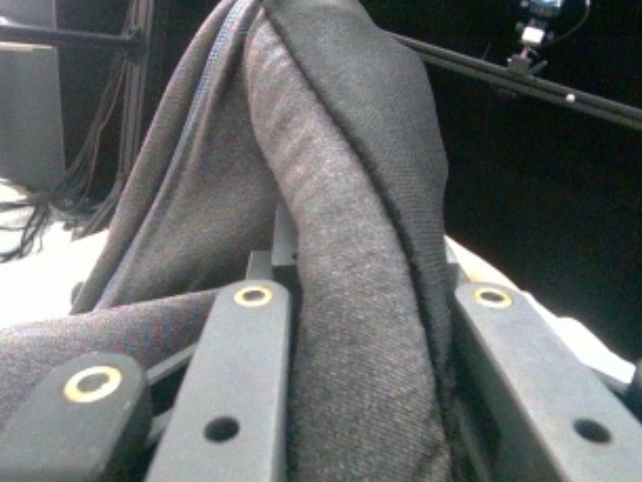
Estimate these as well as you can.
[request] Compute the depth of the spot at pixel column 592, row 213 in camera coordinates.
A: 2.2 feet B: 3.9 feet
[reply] B
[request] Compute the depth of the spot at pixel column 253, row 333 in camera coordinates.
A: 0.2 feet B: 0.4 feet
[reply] A
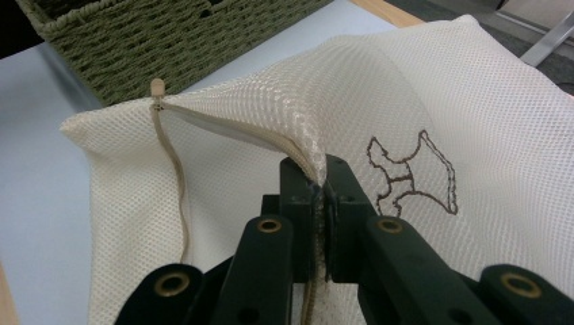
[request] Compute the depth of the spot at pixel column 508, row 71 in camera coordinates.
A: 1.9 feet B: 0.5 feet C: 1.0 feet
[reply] C
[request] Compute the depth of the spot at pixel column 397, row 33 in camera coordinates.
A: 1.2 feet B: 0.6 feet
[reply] A
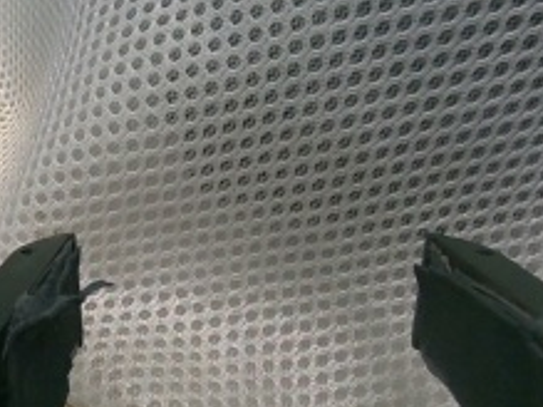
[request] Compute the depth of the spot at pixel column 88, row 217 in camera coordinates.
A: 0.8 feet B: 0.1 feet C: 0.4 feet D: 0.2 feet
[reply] C
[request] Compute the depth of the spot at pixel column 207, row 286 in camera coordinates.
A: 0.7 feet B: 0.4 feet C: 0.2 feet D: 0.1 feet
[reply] B
